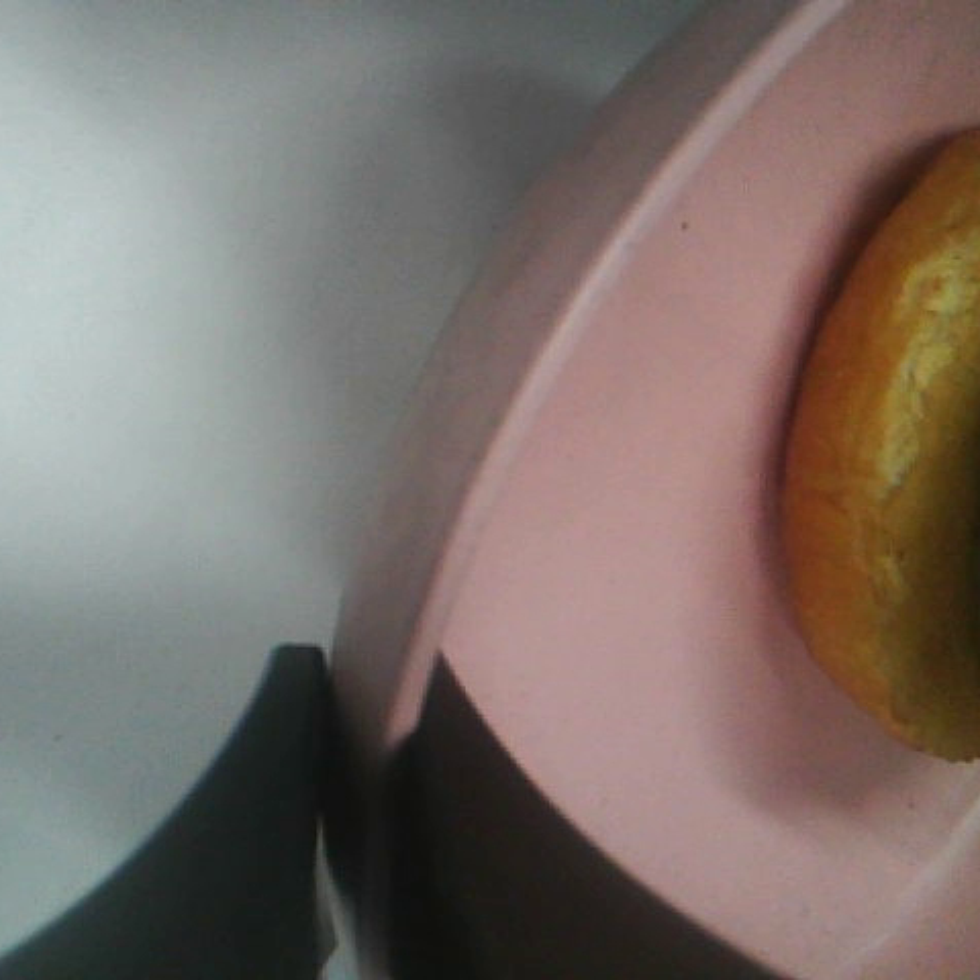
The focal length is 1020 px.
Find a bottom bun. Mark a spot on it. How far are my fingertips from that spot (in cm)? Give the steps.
Where the fingertips would meet: pixel (347, 715), depth ≈ 12.0 cm
Bottom bun: pixel (909, 491), depth ≈ 13.9 cm
Forward = object depth - fingertip depth = 13.9 - 12.0 = 1.9 cm
Right of the fingertips ≈ 7.6 cm
Down from the fingertips ≈ -2.6 cm
Total distance = √(forward² + right² + down²) = √(1.9² + 7.6² + (-2.6)²) = 8.3 cm
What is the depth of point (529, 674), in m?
0.133
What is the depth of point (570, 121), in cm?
23.7
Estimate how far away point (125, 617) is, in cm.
21.7
